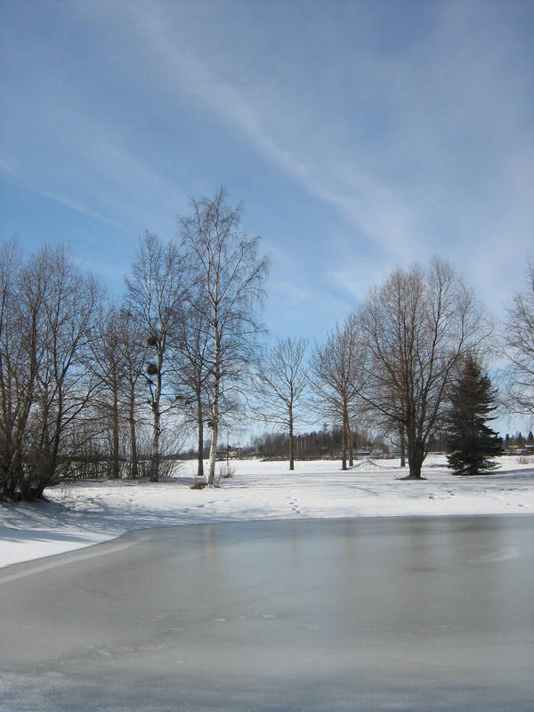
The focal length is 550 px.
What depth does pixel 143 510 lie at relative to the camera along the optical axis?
51.5 ft

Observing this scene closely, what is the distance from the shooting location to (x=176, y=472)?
102 feet

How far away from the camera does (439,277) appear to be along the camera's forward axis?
25453mm

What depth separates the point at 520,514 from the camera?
14.6 m

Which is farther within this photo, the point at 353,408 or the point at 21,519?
the point at 353,408

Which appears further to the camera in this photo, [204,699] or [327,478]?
[327,478]

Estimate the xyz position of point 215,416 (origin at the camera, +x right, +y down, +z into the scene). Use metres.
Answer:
(-1.93, 2.30, 20.66)

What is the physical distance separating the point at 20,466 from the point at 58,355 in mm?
3177

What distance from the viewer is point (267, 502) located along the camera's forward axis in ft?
55.4

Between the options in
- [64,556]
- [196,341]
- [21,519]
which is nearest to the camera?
[64,556]

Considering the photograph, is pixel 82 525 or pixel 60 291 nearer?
pixel 82 525

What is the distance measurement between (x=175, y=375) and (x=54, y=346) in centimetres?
915

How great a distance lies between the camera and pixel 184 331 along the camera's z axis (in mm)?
21859

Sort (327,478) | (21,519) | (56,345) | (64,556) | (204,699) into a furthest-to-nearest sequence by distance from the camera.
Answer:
(327,478), (56,345), (21,519), (64,556), (204,699)

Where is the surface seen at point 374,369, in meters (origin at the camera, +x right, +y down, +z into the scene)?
(4.95, 0.64, 25.28)

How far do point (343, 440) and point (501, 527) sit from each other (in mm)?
25867

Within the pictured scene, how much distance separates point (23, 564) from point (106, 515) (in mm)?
6112

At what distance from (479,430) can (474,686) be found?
99.5 feet

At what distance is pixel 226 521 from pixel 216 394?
7.29 m

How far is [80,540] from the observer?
36.3 feet

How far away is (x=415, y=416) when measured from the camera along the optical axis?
81.6 feet

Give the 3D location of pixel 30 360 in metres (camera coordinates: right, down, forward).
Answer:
(-5.99, 0.12, 13.89)

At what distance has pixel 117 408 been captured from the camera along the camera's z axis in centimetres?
2495
